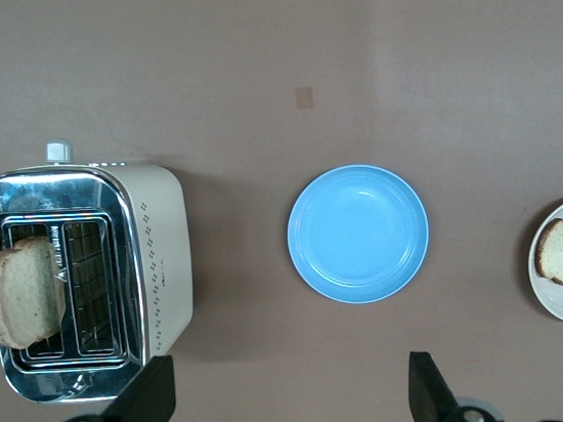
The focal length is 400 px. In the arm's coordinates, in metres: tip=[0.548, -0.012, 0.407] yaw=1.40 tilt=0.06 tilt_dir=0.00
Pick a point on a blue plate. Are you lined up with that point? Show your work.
Blue plate: pixel (358, 220)
Spot straight below the gripper: (310, 215)
Error right in the image: about 0.070 m
Error up in the image: about -0.010 m
Image right, in the arm's axes = (cos(yaw), sin(yaw)) = (cos(1.40), sin(1.40)) = (0.170, 0.985)
Image up, in the arm's axes = (-sin(yaw), cos(yaw)) = (-0.985, 0.170)
Move = error right * image right + error up * image up = 0.070 * (0.170, 0.985) + (-0.010) * (-0.985, 0.170) = (0.022, 0.067) m
Goal = tip + move = (0.548, -0.012) + (0.022, 0.067) = (0.570, 0.055) m
Length of the move = sqrt(0.022^2 + 0.067^2) = 0.071 m
Lined up (within 0.02 m)? 0.071 >= 0.02, so no
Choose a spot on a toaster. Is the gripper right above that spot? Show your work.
Toaster: pixel (113, 217)
Spot straight below the gripper: (310, 215)
Error right in the image: about -0.191 m
Error up in the image: about 0.027 m
Image right, in the arm's axes = (cos(yaw), sin(yaw)) = (cos(1.40), sin(1.40)) = (0.170, 0.985)
Image up, in the arm's axes = (-sin(yaw), cos(yaw)) = (-0.985, 0.170)
Move = error right * image right + error up * image up = -0.191 * (0.170, 0.985) + 0.027 * (-0.985, 0.170) = (-0.059, -0.184) m
Goal = tip + move = (0.548, -0.012) + (-0.059, -0.184) = (0.489, -0.196) m
Length of the move = sqrt((-0.059)^2 + (-0.184)^2) = 0.193 m
Lined up (within 0.02 m)? 0.193 >= 0.02, so no
